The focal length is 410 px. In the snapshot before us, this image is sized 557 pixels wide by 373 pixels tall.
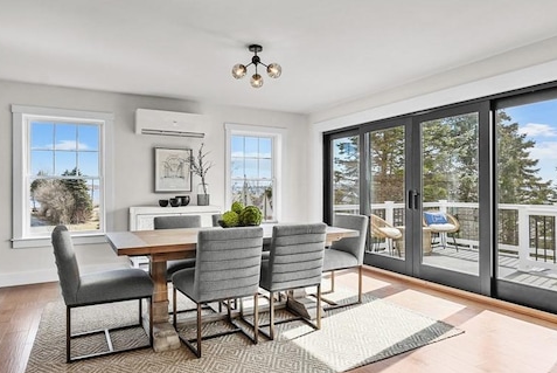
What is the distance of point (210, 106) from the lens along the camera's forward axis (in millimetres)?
5995

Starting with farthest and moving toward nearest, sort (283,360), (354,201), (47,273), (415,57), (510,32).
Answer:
(354,201) > (47,273) > (415,57) > (510,32) > (283,360)

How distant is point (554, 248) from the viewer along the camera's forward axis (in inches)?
143

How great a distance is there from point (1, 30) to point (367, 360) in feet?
12.3

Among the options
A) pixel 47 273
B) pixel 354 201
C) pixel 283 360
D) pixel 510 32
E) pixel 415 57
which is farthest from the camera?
pixel 354 201

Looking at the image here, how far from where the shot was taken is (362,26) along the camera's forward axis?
3222 millimetres

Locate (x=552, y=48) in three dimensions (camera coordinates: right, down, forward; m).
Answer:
(2.33, -1.17, 3.48)

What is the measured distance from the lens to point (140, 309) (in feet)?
11.0

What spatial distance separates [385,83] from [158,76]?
2699 millimetres

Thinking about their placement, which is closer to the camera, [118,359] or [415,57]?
[118,359]

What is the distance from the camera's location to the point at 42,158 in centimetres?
504

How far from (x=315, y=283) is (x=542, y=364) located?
5.17 ft

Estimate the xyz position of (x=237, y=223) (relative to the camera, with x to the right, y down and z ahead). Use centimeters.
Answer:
(-34, 31, 338)

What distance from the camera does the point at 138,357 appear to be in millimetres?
2761

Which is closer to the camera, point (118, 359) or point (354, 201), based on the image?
point (118, 359)

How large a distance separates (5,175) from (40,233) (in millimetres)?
805

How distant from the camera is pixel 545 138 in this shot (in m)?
3.65

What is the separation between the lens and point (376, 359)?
274cm

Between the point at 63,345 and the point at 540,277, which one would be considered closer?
the point at 63,345

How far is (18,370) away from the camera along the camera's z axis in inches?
102

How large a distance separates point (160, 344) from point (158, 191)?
9.80ft

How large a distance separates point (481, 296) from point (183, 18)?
12.4 feet

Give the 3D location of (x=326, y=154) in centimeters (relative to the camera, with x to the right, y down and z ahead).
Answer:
(77, -51, 653)
